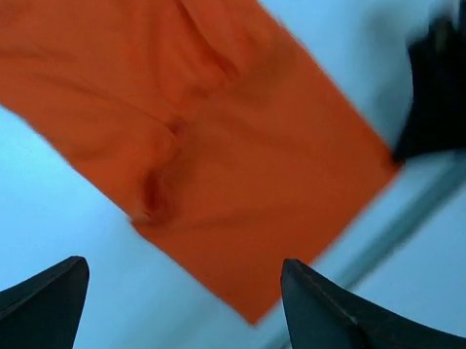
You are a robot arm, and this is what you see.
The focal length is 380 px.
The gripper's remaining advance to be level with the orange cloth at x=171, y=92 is 23.5 centimetres.
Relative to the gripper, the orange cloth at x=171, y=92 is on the left.
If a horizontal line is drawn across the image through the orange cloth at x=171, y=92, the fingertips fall below it.
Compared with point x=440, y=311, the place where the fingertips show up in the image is higher.
